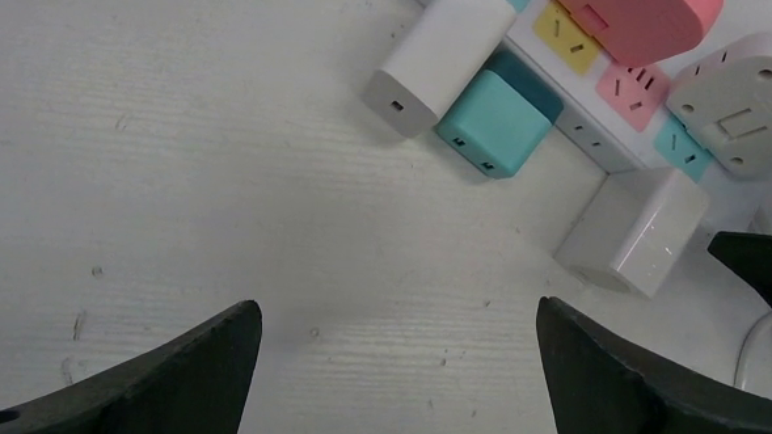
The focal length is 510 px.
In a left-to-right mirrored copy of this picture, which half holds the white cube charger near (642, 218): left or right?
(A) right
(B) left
B
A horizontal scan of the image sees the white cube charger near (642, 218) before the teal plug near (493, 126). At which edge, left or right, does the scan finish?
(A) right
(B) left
B
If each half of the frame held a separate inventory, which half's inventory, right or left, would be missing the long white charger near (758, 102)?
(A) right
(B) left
B
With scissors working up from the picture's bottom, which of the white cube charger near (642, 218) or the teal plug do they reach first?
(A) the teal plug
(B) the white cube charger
B
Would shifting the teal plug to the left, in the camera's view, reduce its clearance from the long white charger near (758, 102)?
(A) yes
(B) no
B
